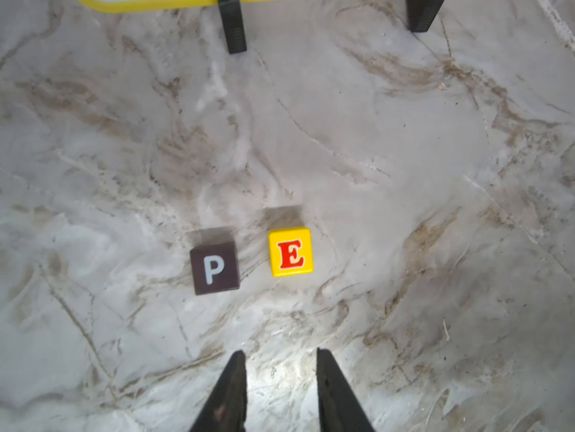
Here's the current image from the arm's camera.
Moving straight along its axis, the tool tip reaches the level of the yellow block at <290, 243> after 9cm.
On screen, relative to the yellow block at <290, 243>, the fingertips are lower.
